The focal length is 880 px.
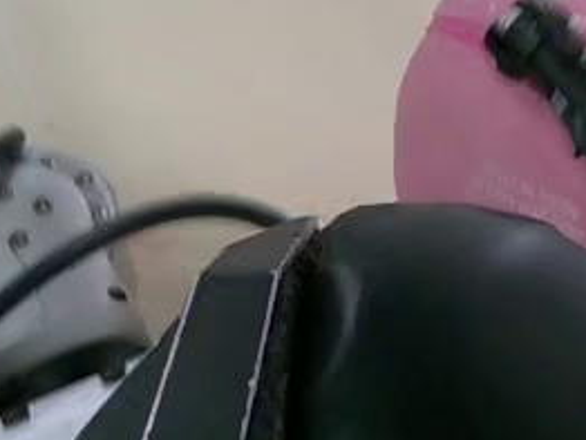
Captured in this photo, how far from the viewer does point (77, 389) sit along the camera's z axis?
0.227 m

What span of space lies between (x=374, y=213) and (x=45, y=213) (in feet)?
0.623

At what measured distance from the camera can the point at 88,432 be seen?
0.068m

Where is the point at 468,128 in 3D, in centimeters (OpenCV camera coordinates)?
(4.8, -2.5, 23.4)

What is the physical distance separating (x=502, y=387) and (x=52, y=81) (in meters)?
0.435

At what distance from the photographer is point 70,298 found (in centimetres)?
24.1

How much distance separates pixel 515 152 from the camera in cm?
21.8

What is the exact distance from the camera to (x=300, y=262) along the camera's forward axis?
0.085 m

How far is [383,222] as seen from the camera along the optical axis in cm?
8.7

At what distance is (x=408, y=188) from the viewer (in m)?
0.273

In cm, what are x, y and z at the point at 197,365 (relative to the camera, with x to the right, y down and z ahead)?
(-0.7, 1.1, 7.0)

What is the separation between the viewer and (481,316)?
74mm

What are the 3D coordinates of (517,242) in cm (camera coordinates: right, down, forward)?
(2.2, 0.2, 8.3)

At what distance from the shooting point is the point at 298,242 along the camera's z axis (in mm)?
87
